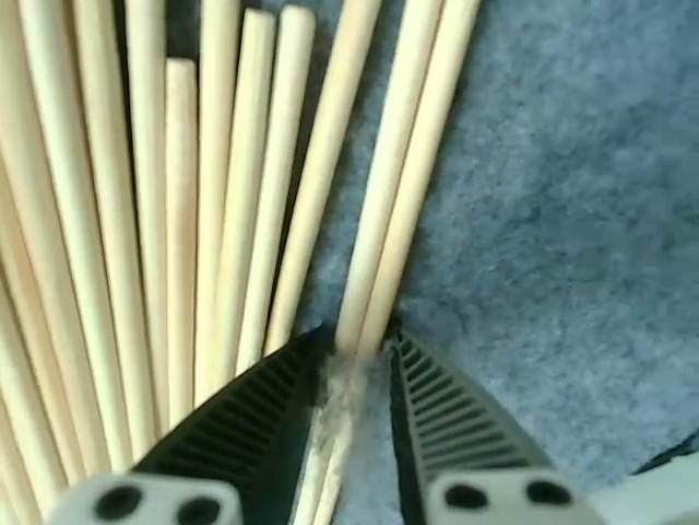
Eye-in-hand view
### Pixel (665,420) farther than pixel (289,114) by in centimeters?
5.1 cm

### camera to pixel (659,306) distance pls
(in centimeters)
12.3 cm

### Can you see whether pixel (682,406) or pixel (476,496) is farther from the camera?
pixel (682,406)

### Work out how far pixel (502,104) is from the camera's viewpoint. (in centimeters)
9.5 cm

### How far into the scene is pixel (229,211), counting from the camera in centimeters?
10.6 cm

